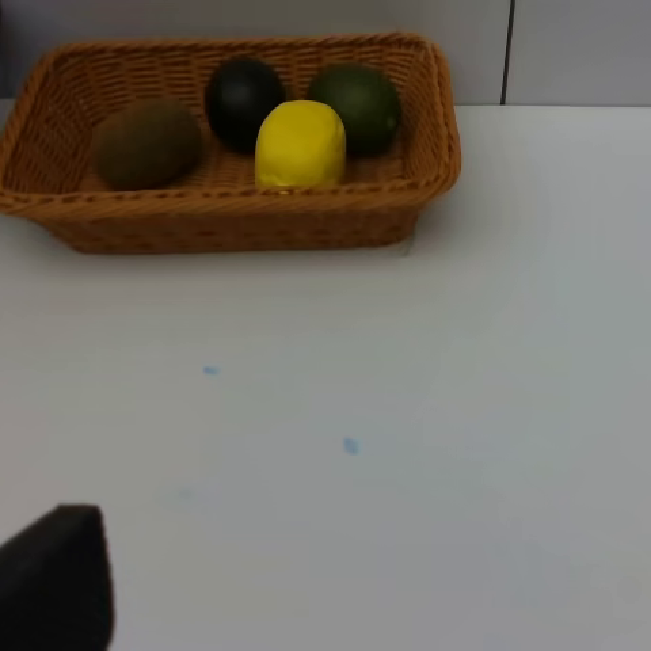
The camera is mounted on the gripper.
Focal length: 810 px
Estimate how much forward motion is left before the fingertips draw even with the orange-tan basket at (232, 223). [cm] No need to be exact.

Approximately 39 cm.

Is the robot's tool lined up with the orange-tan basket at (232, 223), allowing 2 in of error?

No

